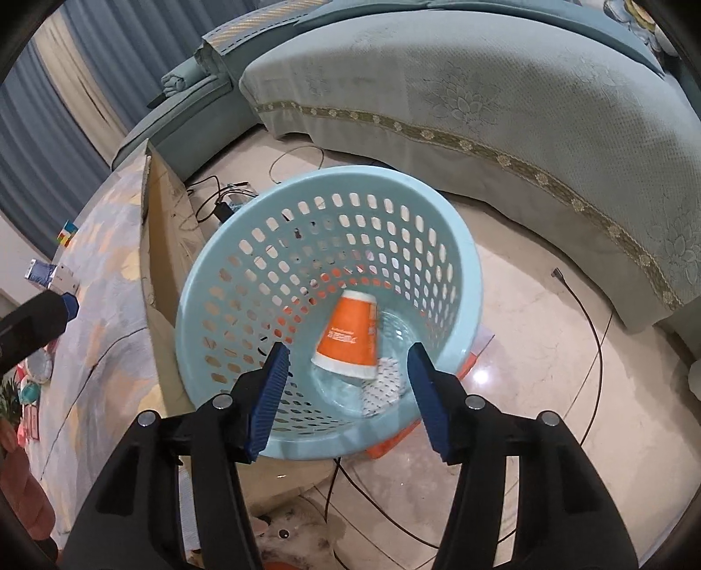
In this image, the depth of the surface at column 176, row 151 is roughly 99.8 centimetres.
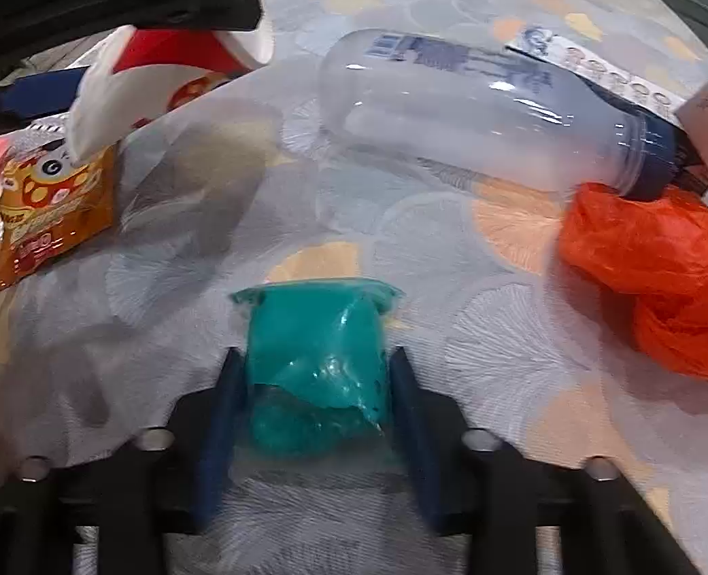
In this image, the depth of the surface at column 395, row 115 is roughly 16.1 centimetres.
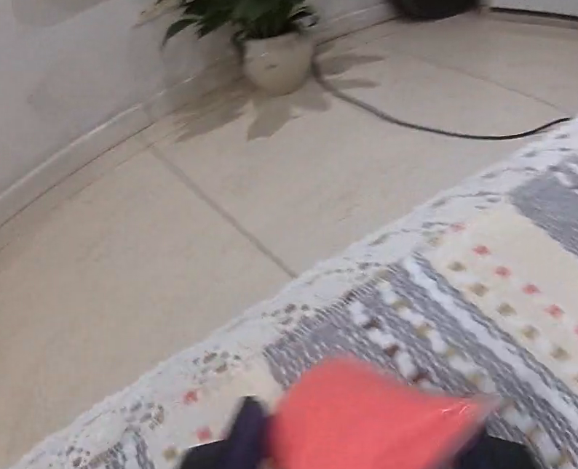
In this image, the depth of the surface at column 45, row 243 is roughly 102.1 centimetres.
